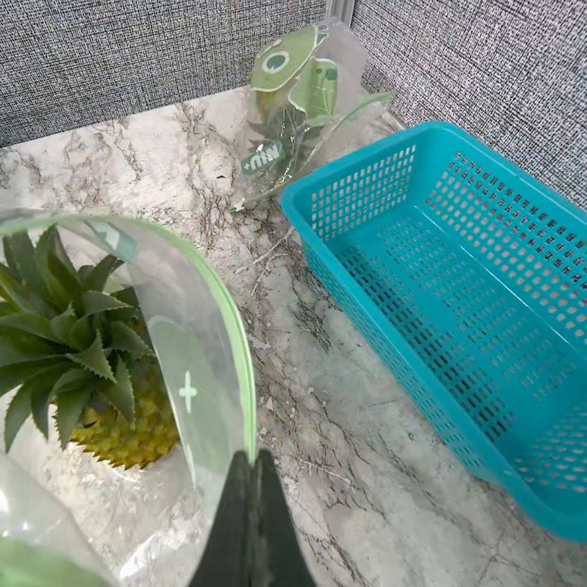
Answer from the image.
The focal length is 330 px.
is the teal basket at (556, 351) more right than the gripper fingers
Yes
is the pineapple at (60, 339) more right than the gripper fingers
No
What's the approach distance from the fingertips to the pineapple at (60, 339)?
2.8 in
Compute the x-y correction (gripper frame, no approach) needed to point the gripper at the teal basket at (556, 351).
Right by 13.5 in / down by 5.6 in
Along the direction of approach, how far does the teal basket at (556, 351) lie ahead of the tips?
9.5 in
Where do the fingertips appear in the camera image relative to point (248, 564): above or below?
Above
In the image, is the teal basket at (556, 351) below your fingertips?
No
